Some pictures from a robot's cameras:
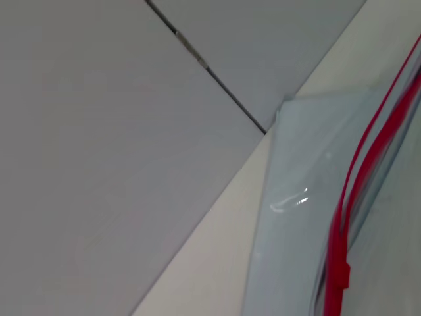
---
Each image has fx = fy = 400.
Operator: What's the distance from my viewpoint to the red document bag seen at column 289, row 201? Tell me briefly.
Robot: 37.7 centimeters or so.
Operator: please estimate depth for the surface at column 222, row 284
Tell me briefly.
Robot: Looks like 38.1 centimeters.
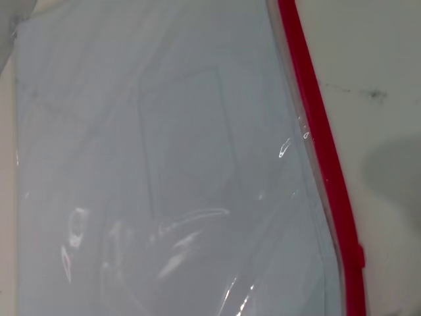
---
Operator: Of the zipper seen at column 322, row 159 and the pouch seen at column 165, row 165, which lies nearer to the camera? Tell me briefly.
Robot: Looks like the zipper.
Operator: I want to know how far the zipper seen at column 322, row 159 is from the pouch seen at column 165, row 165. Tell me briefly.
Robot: ~9.9 centimeters
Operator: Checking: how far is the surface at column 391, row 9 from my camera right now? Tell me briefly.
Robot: Maybe 22.8 centimeters.
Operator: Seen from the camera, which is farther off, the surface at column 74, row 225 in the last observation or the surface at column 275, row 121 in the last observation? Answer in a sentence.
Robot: That would be the surface at column 74, row 225 in the last observation.
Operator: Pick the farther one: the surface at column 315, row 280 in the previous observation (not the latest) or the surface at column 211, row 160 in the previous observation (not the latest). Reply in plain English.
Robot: Looks like the surface at column 211, row 160 in the previous observation (not the latest).
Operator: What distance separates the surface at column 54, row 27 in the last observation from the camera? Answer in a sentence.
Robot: It's about 33.7 centimeters away.
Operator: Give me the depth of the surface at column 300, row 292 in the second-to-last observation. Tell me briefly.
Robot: 33.3 centimeters or so.
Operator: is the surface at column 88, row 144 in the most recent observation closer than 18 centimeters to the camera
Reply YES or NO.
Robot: NO
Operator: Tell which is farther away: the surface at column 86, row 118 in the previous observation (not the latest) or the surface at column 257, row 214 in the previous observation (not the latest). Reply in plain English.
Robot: Probably the surface at column 257, row 214 in the previous observation (not the latest).
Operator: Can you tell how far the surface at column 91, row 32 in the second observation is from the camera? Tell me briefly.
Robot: Maybe 31.8 centimeters.
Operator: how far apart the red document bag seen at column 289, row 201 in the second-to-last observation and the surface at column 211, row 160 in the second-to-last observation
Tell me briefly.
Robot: Somewhere around 8.8 centimeters.
